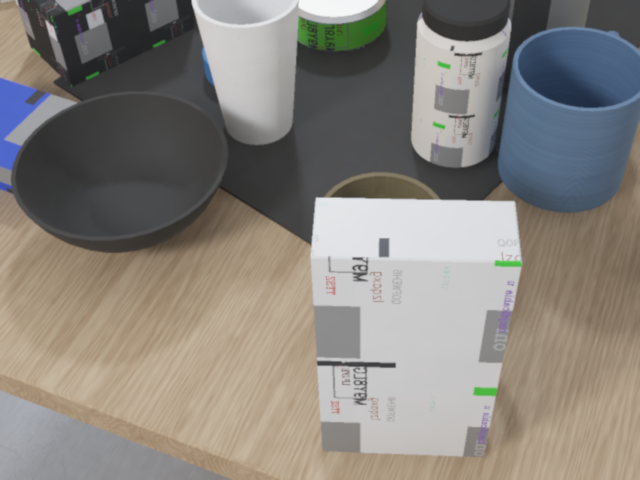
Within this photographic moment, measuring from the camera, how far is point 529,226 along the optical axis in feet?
2.094

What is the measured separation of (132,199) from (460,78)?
0.241 metres

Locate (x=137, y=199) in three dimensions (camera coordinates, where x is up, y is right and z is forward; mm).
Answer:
(28, -128, 658)

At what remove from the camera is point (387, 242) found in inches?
16.06

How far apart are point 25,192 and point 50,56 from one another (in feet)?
0.591

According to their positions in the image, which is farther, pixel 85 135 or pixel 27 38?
pixel 27 38

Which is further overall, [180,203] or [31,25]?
[31,25]

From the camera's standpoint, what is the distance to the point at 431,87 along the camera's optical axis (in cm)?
62.3

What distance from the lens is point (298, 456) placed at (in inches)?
20.77

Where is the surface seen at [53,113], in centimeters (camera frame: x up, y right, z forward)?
(9.3, -19.6, 69.0)

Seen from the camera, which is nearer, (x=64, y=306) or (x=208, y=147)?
(x=64, y=306)

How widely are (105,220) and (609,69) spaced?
360 millimetres

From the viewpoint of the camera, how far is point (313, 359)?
57.1 centimetres

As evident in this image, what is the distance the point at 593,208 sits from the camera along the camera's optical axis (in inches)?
25.33

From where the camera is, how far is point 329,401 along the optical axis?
1.604 ft

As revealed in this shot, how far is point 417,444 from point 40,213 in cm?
29.0

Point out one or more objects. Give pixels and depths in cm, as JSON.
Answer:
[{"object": "box", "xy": [411, 321], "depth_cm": 43.4}, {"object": "jar", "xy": [459, 79], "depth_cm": 60.8}]

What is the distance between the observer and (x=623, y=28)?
2.556 feet
